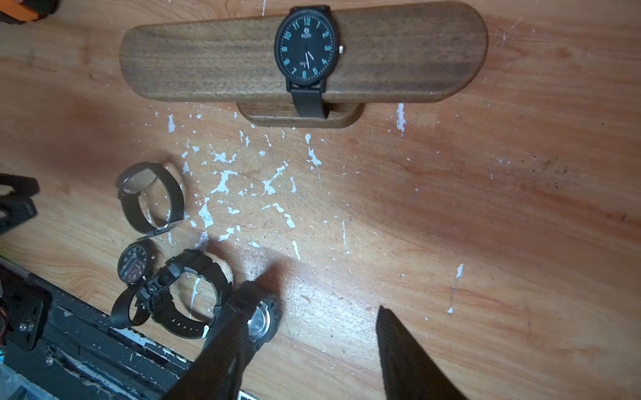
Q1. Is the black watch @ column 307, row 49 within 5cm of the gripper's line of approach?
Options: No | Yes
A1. No

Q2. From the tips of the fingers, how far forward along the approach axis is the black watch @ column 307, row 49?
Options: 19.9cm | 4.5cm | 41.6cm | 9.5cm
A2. 9.5cm

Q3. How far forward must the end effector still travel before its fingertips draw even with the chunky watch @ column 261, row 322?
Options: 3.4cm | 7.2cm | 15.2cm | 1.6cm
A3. 7.2cm

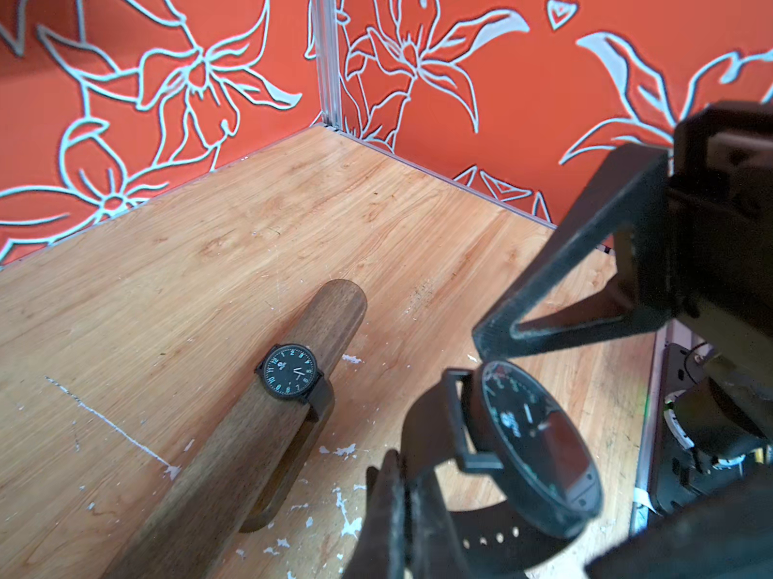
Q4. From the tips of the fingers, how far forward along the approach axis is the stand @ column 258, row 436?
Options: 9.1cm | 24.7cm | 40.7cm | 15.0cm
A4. 9.1cm

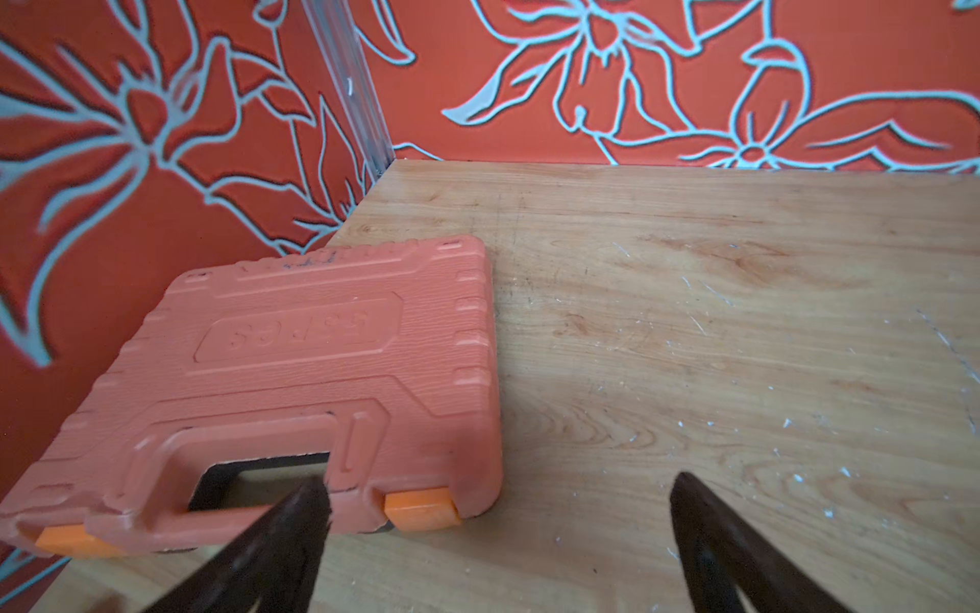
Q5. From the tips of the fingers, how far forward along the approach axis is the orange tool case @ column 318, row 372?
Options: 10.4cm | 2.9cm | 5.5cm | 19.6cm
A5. 10.4cm

